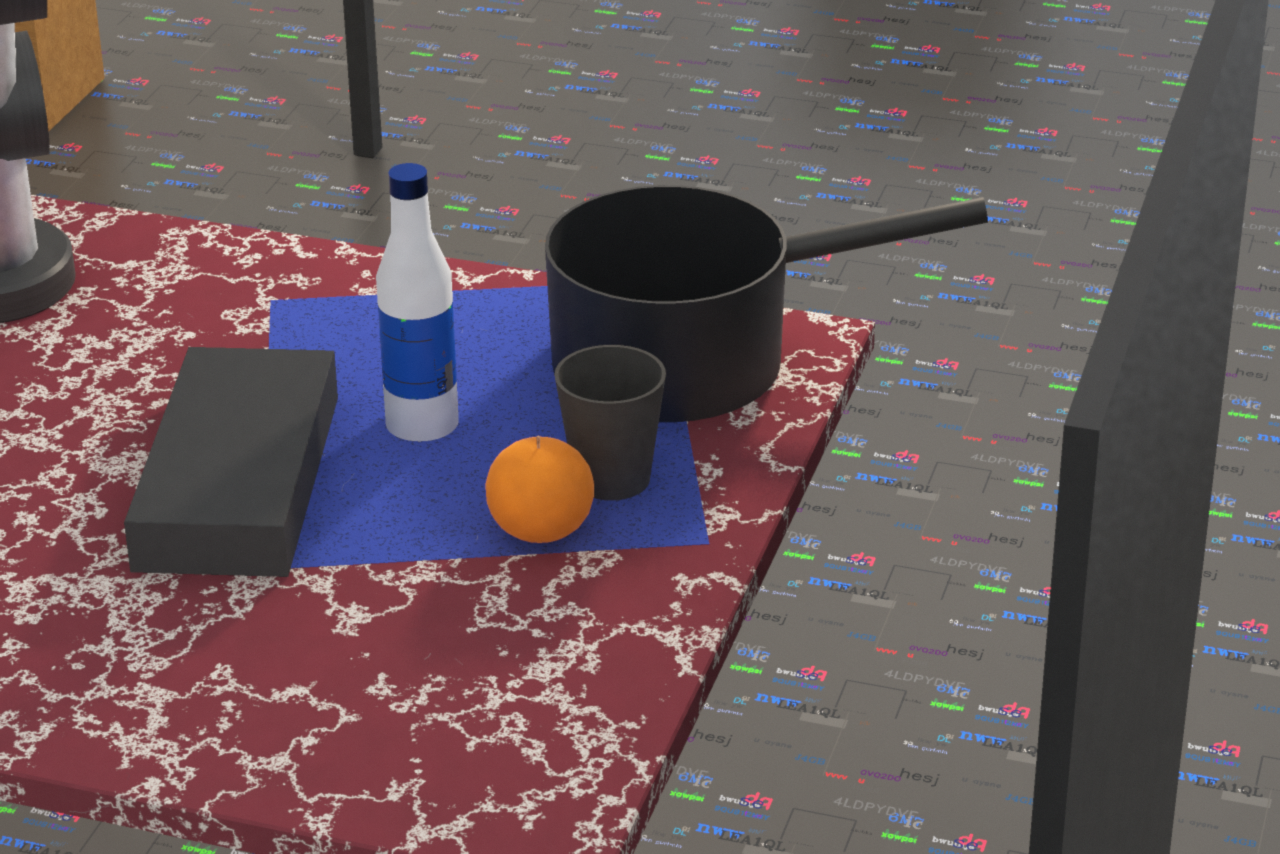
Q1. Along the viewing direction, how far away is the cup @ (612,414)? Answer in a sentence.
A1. The depth at the cup @ (612,414) is 2.27 m.

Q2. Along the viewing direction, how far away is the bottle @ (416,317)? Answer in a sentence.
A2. The depth at the bottle @ (416,317) is 2.34 m.

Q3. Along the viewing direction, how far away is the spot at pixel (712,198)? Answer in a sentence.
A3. The depth at the spot at pixel (712,198) is 2.52 m.

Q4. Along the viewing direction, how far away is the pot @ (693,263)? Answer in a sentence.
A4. The depth at the pot @ (693,263) is 2.56 m.

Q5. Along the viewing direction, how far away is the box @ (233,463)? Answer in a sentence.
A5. The depth at the box @ (233,463) is 2.29 m.

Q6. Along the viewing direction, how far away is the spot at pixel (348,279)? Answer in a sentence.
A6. The depth at the spot at pixel (348,279) is 2.62 m.

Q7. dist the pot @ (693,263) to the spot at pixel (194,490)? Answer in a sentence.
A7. The 3D distance between the pot @ (693,263) and the spot at pixel (194,490) comes to 0.52 m.

